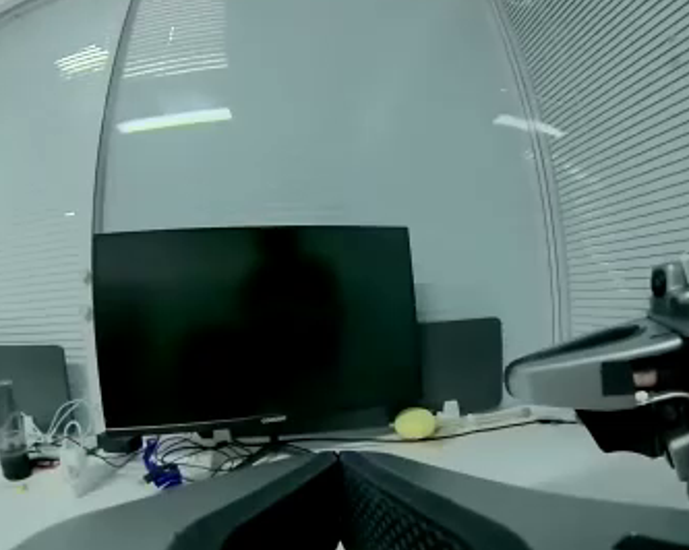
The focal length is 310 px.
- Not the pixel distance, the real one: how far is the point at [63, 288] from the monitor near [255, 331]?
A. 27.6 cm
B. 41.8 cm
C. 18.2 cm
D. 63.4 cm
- D
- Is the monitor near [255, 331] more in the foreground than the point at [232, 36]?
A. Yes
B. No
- A
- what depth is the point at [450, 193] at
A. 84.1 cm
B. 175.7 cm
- A
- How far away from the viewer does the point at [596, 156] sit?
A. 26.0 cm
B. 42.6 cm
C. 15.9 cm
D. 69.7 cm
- D
